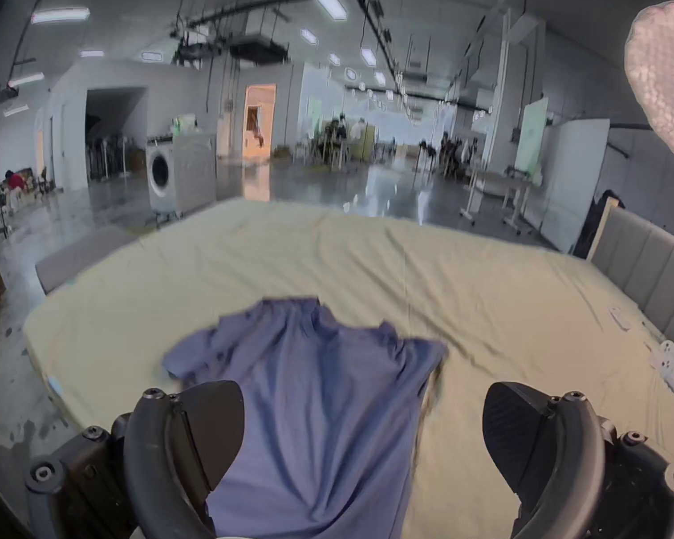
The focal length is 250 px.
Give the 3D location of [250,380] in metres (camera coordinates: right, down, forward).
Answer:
(-0.134, 0.168, 0.352)

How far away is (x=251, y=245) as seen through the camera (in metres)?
0.742

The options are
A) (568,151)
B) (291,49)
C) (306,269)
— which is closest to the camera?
(306,269)

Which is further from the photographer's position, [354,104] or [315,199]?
[354,104]

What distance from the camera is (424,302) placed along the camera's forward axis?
0.547 meters

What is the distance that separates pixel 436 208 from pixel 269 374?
348.2cm

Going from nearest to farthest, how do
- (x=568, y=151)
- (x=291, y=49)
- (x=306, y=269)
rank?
1. (x=306, y=269)
2. (x=568, y=151)
3. (x=291, y=49)

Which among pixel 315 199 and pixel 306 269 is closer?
pixel 306 269

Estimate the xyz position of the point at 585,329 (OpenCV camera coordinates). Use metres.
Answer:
(0.673, 0.172, 0.453)

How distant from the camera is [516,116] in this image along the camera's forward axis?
13.025 ft

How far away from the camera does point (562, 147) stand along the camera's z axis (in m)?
2.386

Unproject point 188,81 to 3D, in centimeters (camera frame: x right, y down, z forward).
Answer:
(-409.1, -488.2, 477.3)

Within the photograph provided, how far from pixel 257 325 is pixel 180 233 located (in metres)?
0.590

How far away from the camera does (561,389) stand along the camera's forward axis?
31.3 cm

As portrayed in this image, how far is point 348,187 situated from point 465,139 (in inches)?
175.33

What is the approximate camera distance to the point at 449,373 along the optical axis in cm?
37.2

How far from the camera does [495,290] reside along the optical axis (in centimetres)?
60.7

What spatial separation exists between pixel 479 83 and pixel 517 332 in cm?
770.9

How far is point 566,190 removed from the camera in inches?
90.39

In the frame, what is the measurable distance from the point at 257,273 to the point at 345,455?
1.511 ft

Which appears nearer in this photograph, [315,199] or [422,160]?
[315,199]

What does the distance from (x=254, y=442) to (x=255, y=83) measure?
320.02 inches

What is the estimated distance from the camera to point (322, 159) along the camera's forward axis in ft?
19.581
